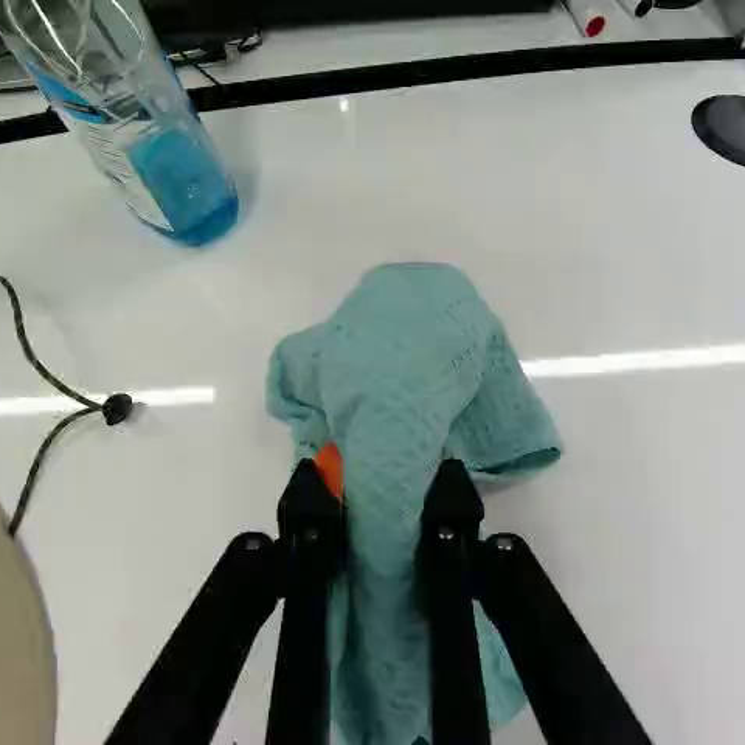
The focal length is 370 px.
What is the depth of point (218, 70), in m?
0.344
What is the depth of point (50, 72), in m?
0.170
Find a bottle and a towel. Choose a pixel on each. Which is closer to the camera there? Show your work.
Bottle: at (90, 53), depth ≈ 16.8 cm
Towel: at (408, 379), depth ≈ 12.2 cm
Depths: 12.2 < 16.8
Closer: towel
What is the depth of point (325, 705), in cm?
8.4
